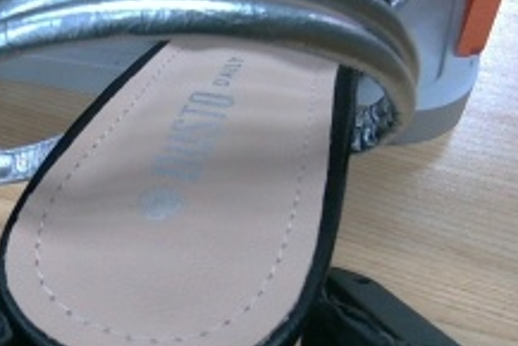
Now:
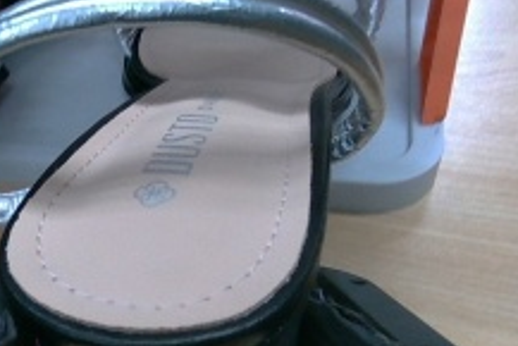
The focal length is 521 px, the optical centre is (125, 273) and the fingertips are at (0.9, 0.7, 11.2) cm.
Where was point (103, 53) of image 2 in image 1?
out of view
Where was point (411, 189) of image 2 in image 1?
[432, 123]
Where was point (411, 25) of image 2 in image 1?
out of view
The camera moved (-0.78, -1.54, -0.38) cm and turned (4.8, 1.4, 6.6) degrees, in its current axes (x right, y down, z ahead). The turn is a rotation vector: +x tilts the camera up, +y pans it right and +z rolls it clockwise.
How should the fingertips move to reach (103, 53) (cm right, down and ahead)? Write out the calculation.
Match in image 1: out of view, so can't triangulate
Estimated depth ≈ 24.1 cm
Right of the camera = (x - centre x) × depth / focal length = (103 - 125) × 24.1 / 521 = -1.0 cm
Down from the camera = (y - centre y) × depth / focal length = (53 - 273) × 24.1 / 521 = -10.2 cm
From the fingertips = (right, down, depth) - fingertips = (-1.0, -10.2, 24.1) - (0.9, 0.7, 11.2) = (-1.9, -10.9, 12.9) cm
Between the fingers? no
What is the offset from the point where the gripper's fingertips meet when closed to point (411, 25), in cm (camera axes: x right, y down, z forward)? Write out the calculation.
Match in image 1: out of view, so can't triangulate
Estimated depth ≈ 20.5 cm
Right of the camera ≈ 11.4 cm
Down from the camera ≈ -9.9 cm
From the fingertips = (right, down, depth) - fingertips = (11.4, -9.9, 20.5) - (0.9, 0.7, 11.2) = (10.5, -10.6, 9.3) cm
Between the fingers? no
